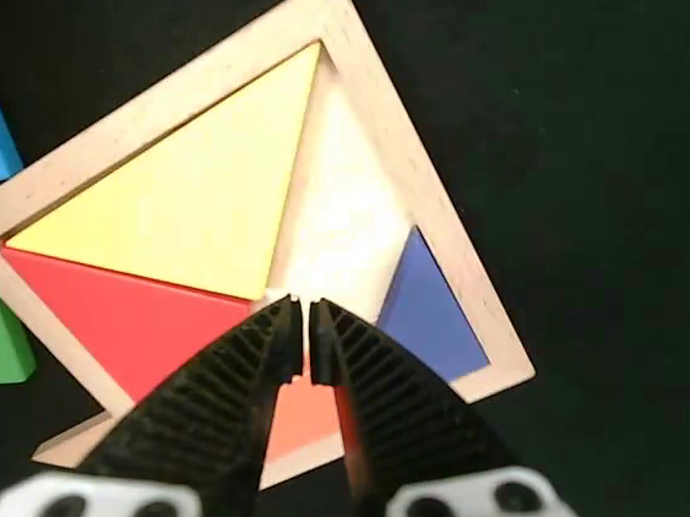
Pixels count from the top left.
- I want to know how far the point at <530, 248> is from the camera.
(A) 6.3in
(B) 3.3in
- A
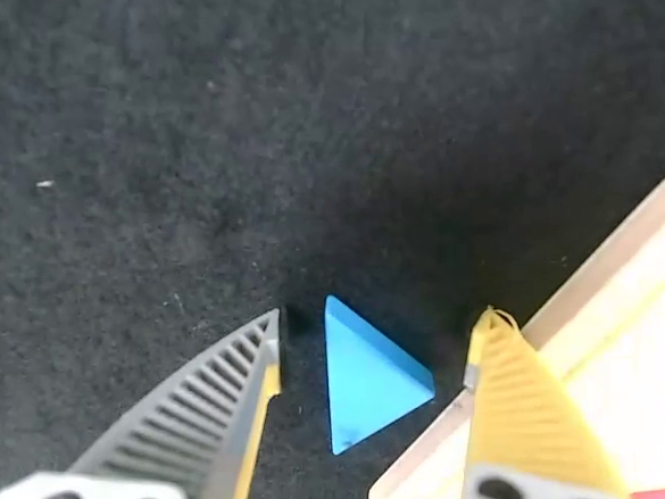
- I want to know how far the point at <504, 107> is from the camera.
(A) 3.4in
(B) 2.0in
(C) 6.1in
(D) 1.1in
- A
